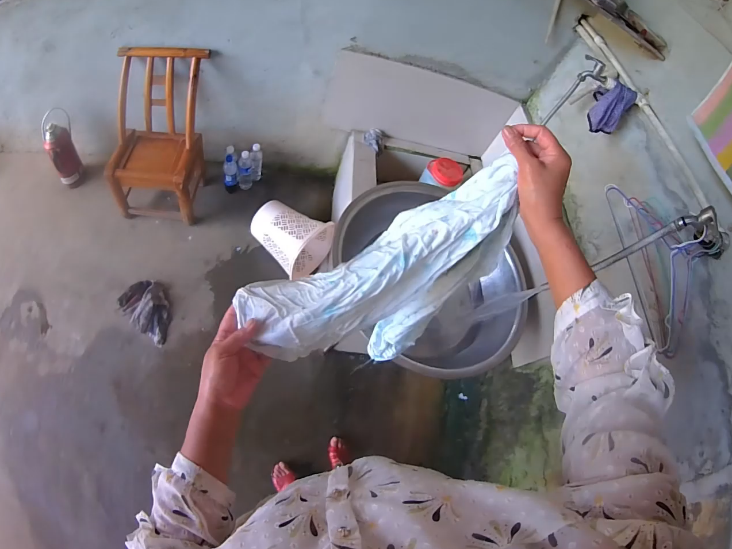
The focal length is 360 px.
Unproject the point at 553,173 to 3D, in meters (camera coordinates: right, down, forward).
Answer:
(0.207, -0.108, 0.340)

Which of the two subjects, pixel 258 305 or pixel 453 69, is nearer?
pixel 258 305

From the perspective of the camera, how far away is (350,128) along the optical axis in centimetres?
147.5

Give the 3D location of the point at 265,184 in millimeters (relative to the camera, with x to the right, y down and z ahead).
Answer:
(-498, -437, 1657)

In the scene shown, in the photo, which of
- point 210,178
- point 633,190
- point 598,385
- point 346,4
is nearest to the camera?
point 598,385

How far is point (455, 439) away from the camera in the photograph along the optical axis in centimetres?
141.1

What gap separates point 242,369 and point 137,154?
4.137 ft

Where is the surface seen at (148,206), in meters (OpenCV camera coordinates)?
(-1.003, -0.289, 1.382)

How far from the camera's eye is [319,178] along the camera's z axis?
1.765 m

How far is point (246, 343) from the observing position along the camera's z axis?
42.6 centimetres

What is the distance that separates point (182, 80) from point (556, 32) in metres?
1.524

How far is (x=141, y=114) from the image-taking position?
46.11 inches

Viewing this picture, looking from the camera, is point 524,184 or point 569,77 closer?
point 524,184

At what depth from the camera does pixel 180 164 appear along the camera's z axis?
1200 millimetres

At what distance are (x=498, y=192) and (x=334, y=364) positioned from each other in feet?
3.862

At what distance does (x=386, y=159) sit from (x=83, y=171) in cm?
165.4

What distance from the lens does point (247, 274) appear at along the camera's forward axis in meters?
1.446

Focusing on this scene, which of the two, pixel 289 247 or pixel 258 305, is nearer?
pixel 258 305

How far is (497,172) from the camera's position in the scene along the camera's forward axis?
40.2 cm

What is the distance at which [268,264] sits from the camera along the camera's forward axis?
1.504 metres

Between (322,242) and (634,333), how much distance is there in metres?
1.346

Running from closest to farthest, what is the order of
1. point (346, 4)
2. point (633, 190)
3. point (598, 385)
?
point (598, 385) → point (633, 190) → point (346, 4)

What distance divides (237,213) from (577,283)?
151.6 cm
